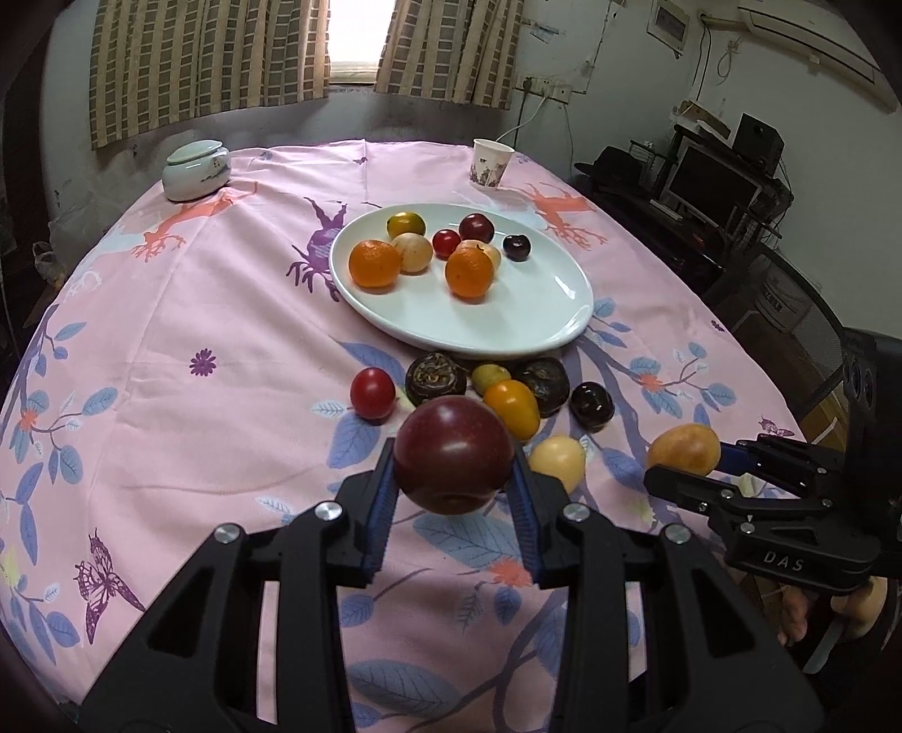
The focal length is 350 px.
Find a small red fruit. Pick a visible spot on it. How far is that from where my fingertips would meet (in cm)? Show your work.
Where the fingertips would meet: at (450, 448), depth ≈ 13.1 cm
Small red fruit: at (371, 388), depth ≈ 20.9 cm
Ahead = object depth - fingertip depth = 20.9 - 13.1 = 7.8 cm
Right of the fingertips ≈ -4.9 cm
Down from the fingertips ≈ -1.6 cm
Total distance = sqrt(ahead^2 + right^2 + down^2) = sqrt(7.8^2 + (-4.9)^2 + (-1.6)^2) = 9.3 cm
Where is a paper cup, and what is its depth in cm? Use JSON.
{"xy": [490, 156], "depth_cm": 50.3}
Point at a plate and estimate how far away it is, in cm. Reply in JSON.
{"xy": [536, 306], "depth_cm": 33.0}
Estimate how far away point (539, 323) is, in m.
0.313
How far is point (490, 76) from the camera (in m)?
0.854
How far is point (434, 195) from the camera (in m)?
0.497
